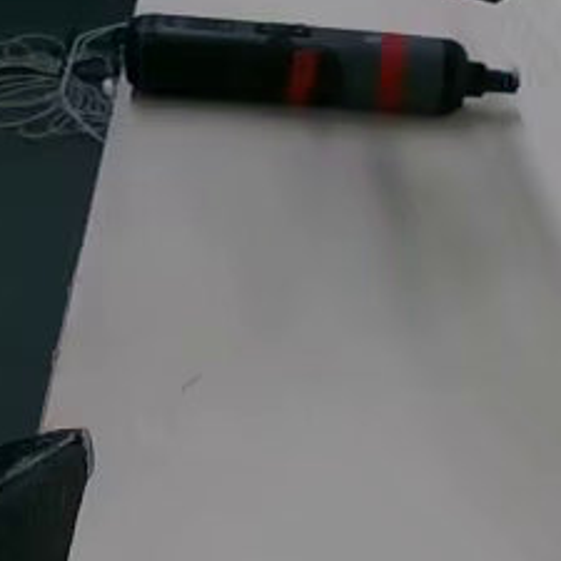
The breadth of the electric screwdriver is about 0.032 m.
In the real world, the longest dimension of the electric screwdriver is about 0.173 m.
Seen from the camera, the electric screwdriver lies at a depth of 0.411 m.
